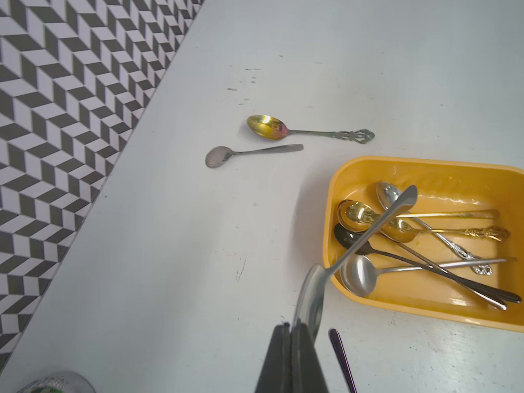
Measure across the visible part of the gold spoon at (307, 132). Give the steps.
Physical size ≈ 19.3 cm
Edges: (248, 124), (368, 141)
Size in pixels = sqrt((368 - 248)^2 + (141 - 124)^2) = 121 px
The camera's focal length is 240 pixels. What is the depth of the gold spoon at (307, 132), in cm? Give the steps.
Depth = focal length * physical size / size in pixels = 240 * 19.3 / 121 = 38.3 cm
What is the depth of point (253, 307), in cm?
32.3
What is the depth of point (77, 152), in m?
0.389
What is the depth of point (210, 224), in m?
0.377
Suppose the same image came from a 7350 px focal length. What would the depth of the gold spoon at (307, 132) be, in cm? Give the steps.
Depth = focal length * physical size / size in pixels = 7350 * 19.3 / 121 = 1172.4 cm
